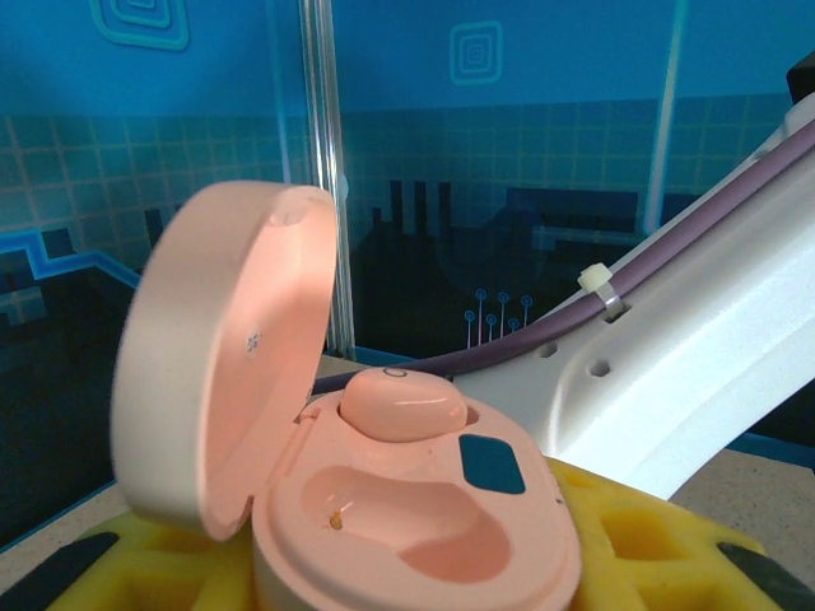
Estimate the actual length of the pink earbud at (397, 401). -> 2.3 cm
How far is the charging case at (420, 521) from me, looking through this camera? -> 6.9 cm
